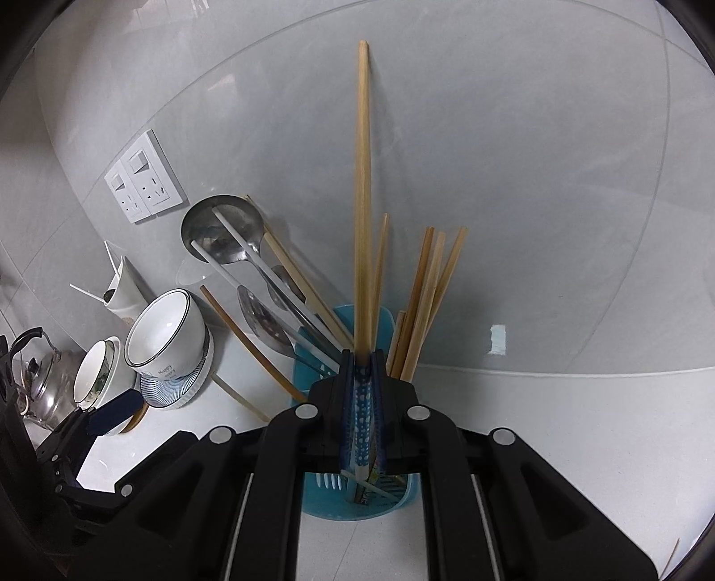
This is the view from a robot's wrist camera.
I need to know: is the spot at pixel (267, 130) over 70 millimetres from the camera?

yes

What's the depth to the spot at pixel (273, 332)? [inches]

Maybe 7.6 inches.

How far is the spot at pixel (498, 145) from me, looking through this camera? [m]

Around 0.119 metres.

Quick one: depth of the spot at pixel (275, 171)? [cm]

Estimated at 17.5 centimetres.

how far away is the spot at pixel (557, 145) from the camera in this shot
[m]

Estimated at 0.104 metres.

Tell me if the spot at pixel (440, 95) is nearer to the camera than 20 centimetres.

yes

